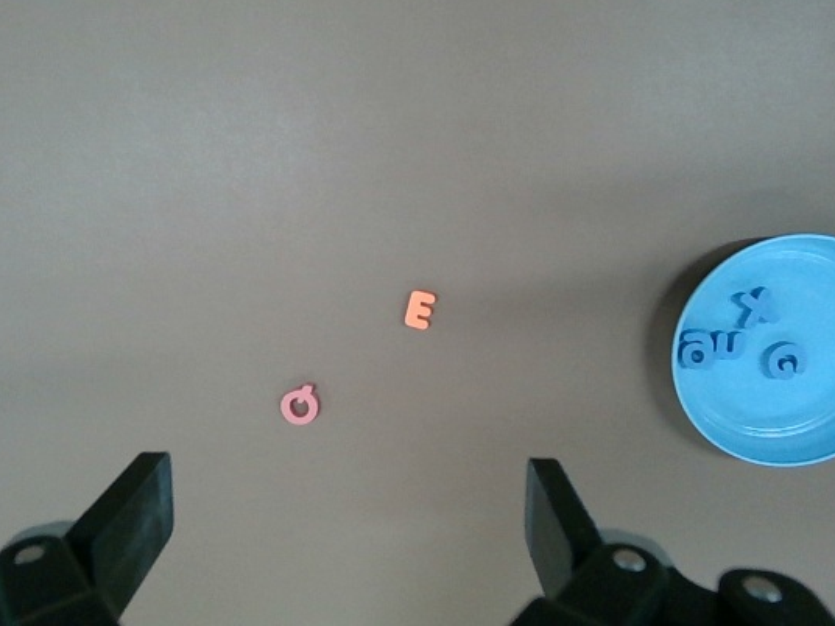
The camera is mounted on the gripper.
Q: In the photo, does the orange letter appear to the left of the hand? Return JSON.
A: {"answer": false}
Q: What's the approach distance from the fingertips to the orange letter in mm? Return JSON.
A: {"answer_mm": 355}
